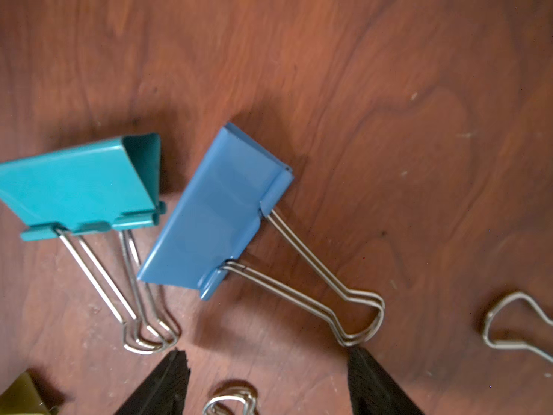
> With x increasing rightward, is the step dx from the image centre to the teal clip seen at (77, 183) positive?
A) no
B) yes
A) no
> Sweeping your eyes across this photo in one direction, from which side, left or right, should you start so that the teal clip seen at (77, 183) is seen before the blue clip seen at (216, 211)?
A) left
B) right
A) left
